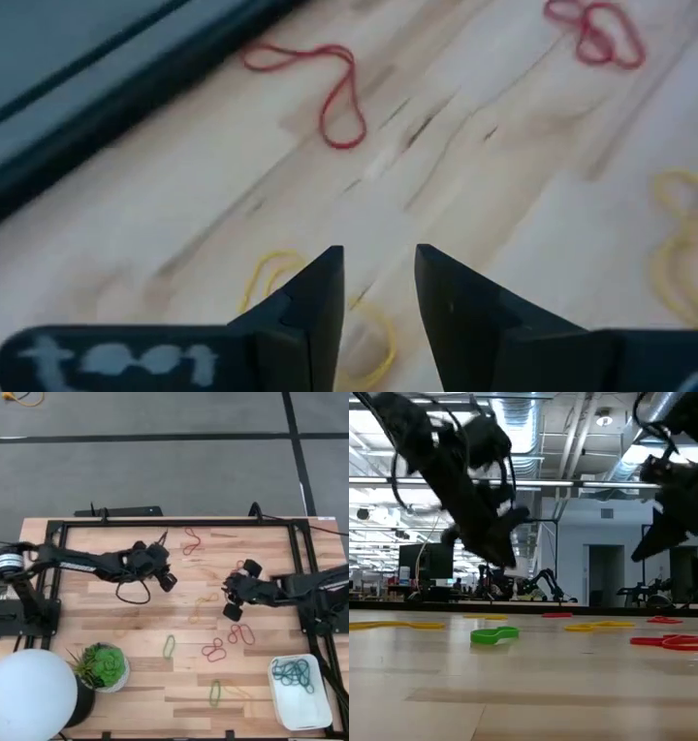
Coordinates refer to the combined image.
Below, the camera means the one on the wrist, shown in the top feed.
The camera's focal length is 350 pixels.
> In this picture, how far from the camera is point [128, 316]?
7.3 inches, roughly.
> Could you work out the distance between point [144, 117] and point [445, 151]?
Somewhere around 8.0 inches.
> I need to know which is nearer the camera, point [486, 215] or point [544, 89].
It's point [486, 215].
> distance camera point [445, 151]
Point [445, 151] sits about 8.7 inches away.
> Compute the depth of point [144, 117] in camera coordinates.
About 9.5 inches.
